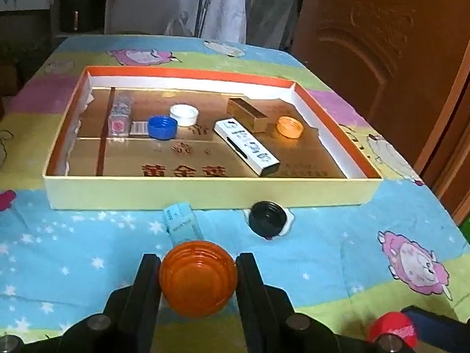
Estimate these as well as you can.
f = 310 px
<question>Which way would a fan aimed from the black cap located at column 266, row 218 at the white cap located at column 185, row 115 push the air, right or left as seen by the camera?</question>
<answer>Left</answer>
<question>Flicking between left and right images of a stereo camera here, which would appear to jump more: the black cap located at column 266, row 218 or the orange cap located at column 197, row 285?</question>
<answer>The orange cap</answer>
